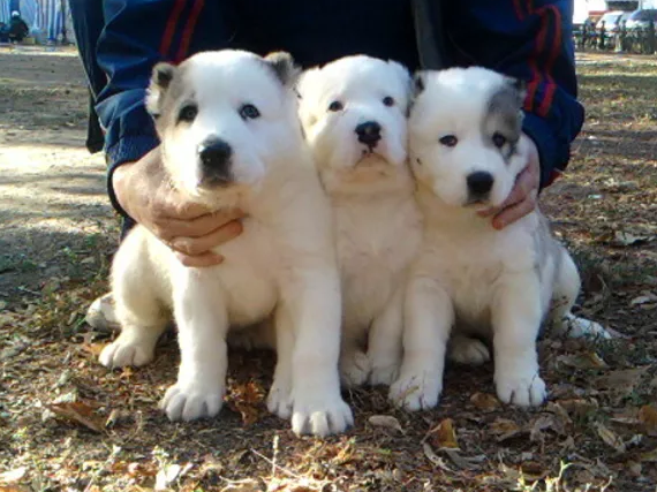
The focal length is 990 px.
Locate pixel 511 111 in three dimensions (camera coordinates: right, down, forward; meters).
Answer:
(0.57, -0.42, 3.07)

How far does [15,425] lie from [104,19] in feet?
6.30

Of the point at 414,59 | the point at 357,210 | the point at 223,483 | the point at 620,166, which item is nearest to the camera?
the point at 223,483

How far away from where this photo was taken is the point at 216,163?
103 inches

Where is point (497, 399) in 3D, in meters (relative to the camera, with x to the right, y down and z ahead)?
(0.53, 0.48, 3.07)

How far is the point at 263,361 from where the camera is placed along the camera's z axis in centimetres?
346

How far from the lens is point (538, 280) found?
126 inches

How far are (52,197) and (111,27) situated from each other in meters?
3.01

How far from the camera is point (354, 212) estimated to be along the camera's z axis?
10.2 feet

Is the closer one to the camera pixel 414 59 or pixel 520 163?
pixel 520 163

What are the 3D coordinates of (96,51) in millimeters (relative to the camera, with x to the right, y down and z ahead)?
(-935, -784, 4022)

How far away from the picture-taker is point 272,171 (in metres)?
2.87

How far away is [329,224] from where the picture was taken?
3.03 metres

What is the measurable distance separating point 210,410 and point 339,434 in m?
0.41

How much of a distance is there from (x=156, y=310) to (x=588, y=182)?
4.56 metres

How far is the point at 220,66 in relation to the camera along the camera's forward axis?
2818 mm

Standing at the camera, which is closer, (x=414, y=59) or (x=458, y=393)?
(x=458, y=393)

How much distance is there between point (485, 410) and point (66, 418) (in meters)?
1.27

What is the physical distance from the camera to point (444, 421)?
2.87m

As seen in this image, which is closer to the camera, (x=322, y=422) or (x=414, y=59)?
(x=322, y=422)

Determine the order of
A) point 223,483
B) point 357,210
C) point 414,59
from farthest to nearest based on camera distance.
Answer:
1. point 414,59
2. point 357,210
3. point 223,483

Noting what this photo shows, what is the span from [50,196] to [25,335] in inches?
116

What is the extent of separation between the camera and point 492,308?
3.20 metres
